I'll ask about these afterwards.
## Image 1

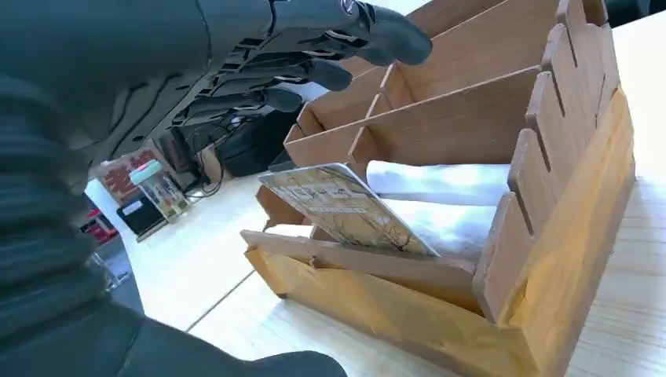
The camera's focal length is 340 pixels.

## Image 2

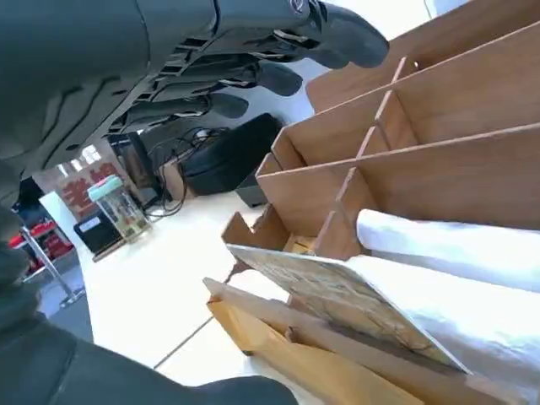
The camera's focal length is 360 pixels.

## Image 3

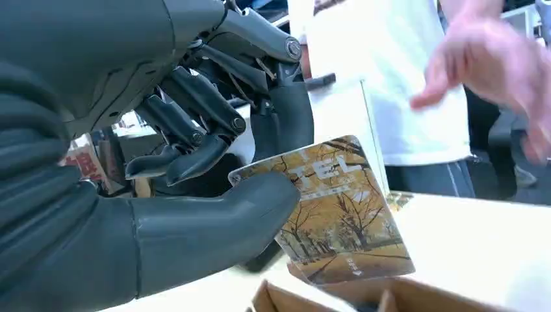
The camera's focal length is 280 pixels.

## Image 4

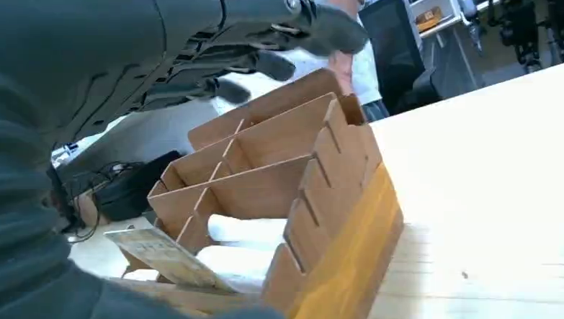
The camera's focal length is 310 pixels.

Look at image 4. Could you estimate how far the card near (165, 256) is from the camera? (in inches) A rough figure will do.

Around 6 in

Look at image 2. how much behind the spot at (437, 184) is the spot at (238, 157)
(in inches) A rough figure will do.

Around 27 in

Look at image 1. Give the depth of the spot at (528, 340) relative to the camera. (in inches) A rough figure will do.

Around 4 in

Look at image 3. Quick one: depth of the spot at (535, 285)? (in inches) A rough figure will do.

Around 12 in

